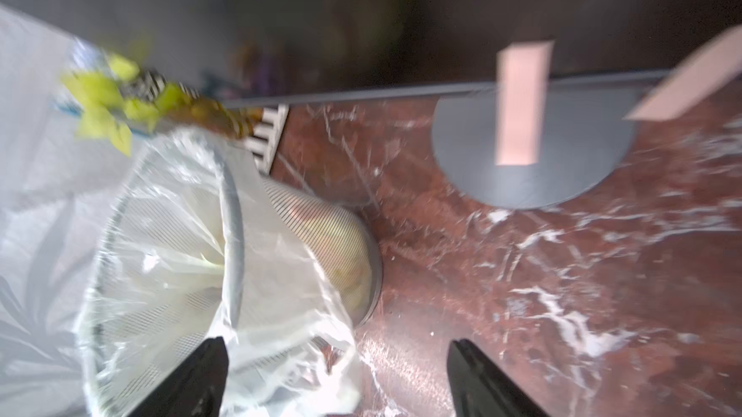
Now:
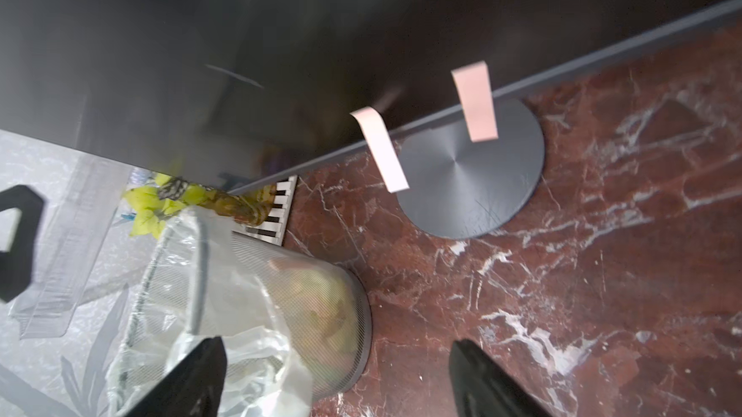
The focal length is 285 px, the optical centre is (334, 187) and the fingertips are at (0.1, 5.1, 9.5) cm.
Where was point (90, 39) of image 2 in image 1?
out of view
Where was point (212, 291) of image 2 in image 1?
[253, 267]
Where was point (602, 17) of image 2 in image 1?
out of view
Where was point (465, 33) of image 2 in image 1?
out of view
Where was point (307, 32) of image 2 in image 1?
out of view
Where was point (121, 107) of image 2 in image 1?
out of view
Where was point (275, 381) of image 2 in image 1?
[331, 373]
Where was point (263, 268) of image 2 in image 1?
[288, 220]
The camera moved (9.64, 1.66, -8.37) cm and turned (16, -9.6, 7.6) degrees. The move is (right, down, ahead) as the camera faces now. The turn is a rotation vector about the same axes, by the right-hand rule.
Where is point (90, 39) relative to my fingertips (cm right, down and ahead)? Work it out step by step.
Same point in image 1: out of view, so can't triangulate
Estimated depth ≈ 17.9 cm
Right of the camera ≈ -15.4 cm
Down from the camera ≈ -8.7 cm
Offset = (right, down, depth) - fingertips = (-15.4, -8.7, 17.9) - (0.1, 5.1, 9.5) = (-15.5, -13.8, 8.4) cm
Would closing now pinch that exact spot? no
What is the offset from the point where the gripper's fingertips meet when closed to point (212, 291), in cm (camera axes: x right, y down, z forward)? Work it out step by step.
Same point in image 1: (253, 267)
Lens distortion: small
With the camera's turn undone = (253, 267) rotated by (-16, 9.6, -7.6) degrees = (314, 367)
Shift in x = 314 - 212 = 102 px
Pixels from centre = 314 - 334 = -20 px
Depth = (focal length × move right - pixels from centre × move ahead) / shift = (285 × 9.64 - (-20) × (-8.37)) / 102 = (2747.4 - 167.4) / 102 = 2580 / 102 = 25.3 cm
Right of the camera ≈ -10.8 cm
Down from the camera ≈ 8.6 cm
Offset = (right, down, depth) - fingertips = (-10.8, 8.6, 25.3) - (0.1, 5.1, 9.5) = (-10.9, 3.5, 15.8) cm
Would closing now pinch that exact spot? no
